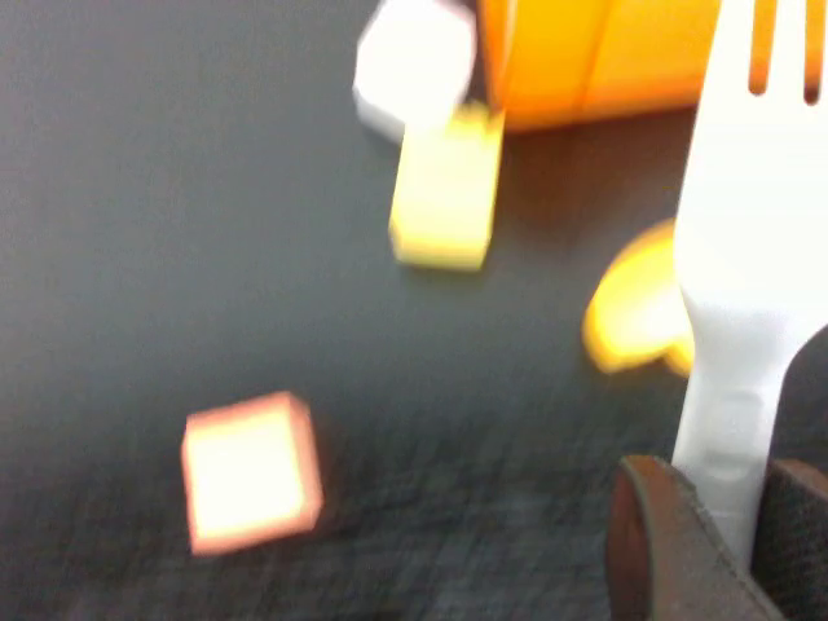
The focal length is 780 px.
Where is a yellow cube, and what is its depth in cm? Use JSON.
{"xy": [449, 164], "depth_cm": 30.0}
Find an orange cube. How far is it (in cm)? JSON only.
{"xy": [249, 453], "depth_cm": 27.7}
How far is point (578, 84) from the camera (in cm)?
31.5
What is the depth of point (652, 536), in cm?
8.9
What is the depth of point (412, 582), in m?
0.300
